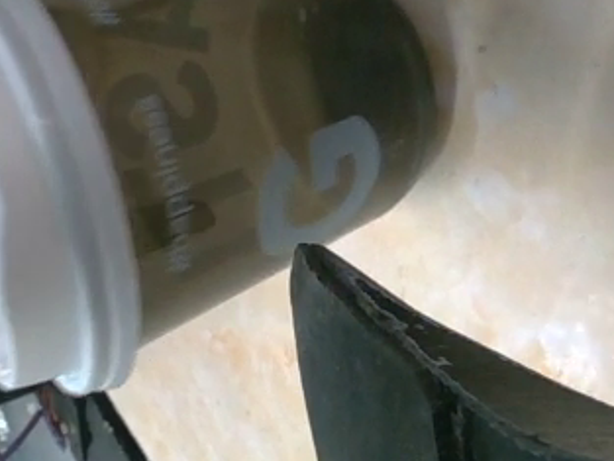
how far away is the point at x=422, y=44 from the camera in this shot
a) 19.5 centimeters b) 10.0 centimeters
a
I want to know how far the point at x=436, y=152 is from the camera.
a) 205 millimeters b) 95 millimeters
a
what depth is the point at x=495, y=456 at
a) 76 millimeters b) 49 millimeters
a
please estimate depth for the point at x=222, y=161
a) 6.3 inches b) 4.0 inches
a
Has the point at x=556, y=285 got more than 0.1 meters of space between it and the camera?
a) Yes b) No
a
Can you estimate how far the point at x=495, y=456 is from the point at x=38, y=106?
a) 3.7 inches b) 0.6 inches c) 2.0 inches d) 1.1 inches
a
